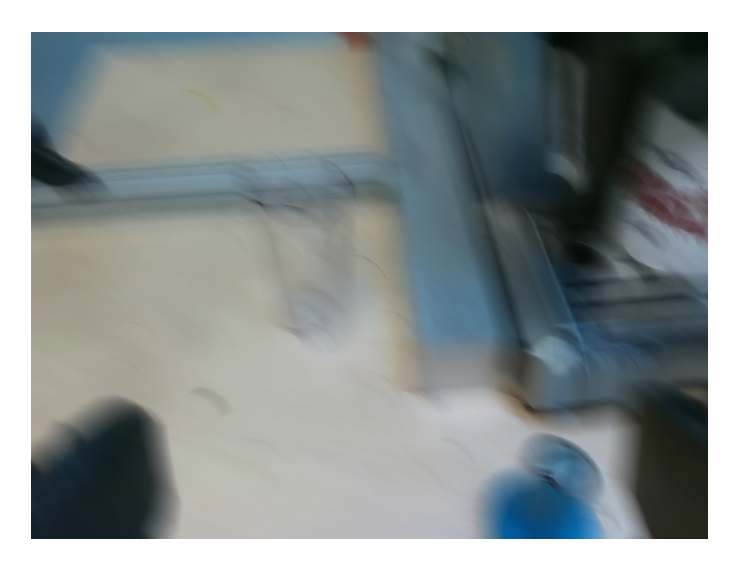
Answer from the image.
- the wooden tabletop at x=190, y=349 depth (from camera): 40 centimeters
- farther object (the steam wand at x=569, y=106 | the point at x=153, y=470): the steam wand at x=569, y=106
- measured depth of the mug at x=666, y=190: 33 centimeters
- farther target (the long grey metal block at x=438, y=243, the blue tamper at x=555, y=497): the long grey metal block
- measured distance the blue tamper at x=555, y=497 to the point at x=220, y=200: 33 centimeters
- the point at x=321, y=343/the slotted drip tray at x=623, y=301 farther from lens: the point at x=321, y=343
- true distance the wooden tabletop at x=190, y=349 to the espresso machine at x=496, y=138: 23 centimeters
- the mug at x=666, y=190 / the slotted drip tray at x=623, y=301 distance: 6 centimeters
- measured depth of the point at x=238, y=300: 43 centimeters
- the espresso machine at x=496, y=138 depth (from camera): 39 centimeters
